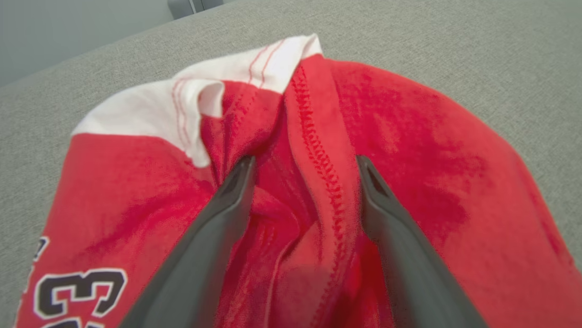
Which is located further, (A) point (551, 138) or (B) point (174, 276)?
(A) point (551, 138)

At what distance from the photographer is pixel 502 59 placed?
0.207m

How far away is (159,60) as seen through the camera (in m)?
0.209

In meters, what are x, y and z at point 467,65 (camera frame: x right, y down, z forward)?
(0.145, -0.081, 0.201)

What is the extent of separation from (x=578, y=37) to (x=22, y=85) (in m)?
0.534

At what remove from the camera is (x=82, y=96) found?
0.191 m

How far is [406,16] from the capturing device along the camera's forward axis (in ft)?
0.769

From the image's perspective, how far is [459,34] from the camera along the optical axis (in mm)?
222

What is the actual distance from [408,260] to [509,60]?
0.241 metres

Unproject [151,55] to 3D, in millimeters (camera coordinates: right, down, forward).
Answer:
(-120, -93, 214)

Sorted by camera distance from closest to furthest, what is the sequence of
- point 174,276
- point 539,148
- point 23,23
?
1. point 174,276
2. point 539,148
3. point 23,23

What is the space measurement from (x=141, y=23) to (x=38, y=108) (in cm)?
38.9

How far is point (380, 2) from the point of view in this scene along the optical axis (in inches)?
9.71

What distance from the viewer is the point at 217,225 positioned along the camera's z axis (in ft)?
0.249

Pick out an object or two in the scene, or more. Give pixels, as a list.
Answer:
- red cloth (422, 178)

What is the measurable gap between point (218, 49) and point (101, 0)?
387 mm

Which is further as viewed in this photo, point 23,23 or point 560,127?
point 23,23

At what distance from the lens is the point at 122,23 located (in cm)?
46.5
